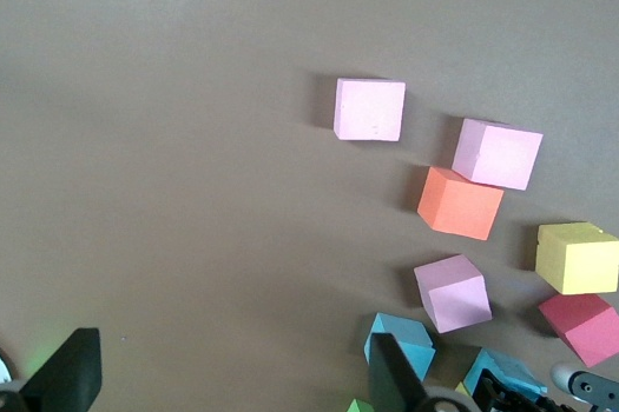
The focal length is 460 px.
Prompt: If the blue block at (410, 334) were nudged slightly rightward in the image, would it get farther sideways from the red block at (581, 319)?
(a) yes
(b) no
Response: (b)

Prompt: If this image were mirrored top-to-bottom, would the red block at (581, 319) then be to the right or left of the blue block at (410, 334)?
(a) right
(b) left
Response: (a)

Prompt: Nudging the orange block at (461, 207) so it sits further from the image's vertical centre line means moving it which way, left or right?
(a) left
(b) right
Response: (b)

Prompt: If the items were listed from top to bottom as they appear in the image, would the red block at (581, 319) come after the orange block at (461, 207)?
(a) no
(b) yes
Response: (b)

